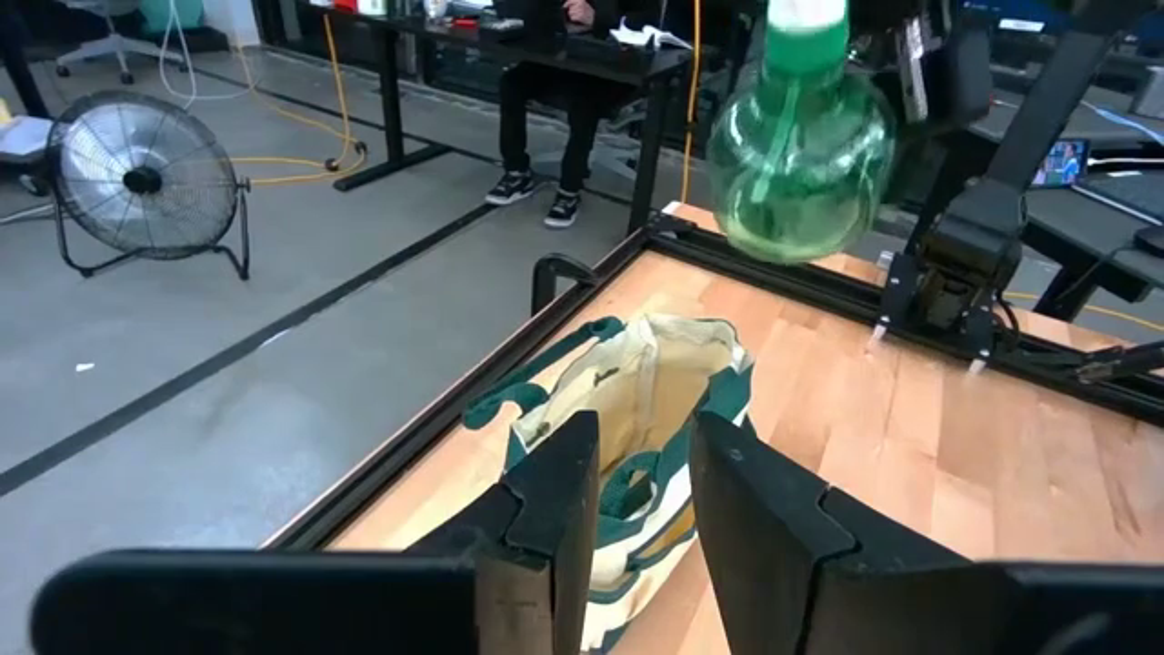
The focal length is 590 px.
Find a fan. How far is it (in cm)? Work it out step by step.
Location: (148, 188)
Opposite edges: (148, 97), (148, 257)
Size in pixels = 257 - 97 = 160 px
Actual size ≈ 53.7 cm
Distance = focal length · actual size / size in pixels = 590 · 53.7 / 160 = 198.0 cm
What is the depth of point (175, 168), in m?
2.017
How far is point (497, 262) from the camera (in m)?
2.440
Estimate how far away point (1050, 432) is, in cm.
59.3
